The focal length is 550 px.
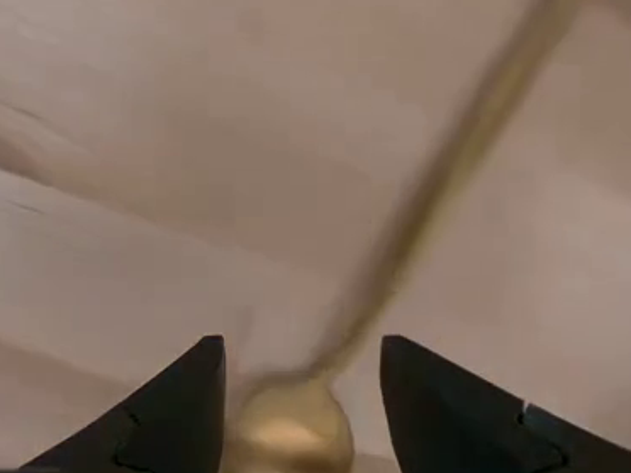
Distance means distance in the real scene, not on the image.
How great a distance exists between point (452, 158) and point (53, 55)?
0.098m

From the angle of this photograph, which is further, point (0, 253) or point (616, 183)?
point (616, 183)

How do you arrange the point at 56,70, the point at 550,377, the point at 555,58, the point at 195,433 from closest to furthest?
the point at 195,433 < the point at 56,70 < the point at 555,58 < the point at 550,377

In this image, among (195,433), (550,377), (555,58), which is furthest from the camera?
(550,377)

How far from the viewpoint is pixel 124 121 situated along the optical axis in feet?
0.413

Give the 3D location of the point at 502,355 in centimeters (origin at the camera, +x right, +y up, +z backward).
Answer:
(5.4, -3.4, -16.3)

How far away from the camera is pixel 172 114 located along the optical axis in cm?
12.8

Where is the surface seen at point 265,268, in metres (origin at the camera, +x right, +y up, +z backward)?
(-0.013, -0.008, -0.142)

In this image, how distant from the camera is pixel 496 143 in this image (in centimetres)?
14.5

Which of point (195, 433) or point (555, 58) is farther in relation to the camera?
point (555, 58)

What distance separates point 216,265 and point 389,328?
51mm

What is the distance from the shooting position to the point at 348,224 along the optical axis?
0.143 m

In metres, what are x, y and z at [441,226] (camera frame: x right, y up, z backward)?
(0.033, 0.002, -0.148)

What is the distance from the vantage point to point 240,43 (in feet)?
0.415

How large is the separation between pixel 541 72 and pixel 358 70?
46mm

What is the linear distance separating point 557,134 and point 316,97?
0.063 meters

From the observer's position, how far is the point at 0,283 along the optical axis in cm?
13.0

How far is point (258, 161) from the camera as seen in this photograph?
0.135 meters

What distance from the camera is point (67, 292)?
13.4 cm

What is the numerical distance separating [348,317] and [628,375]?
91 mm

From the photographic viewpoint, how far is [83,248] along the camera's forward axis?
0.432 feet

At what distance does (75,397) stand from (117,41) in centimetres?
9.2

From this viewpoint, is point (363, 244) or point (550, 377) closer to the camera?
point (363, 244)
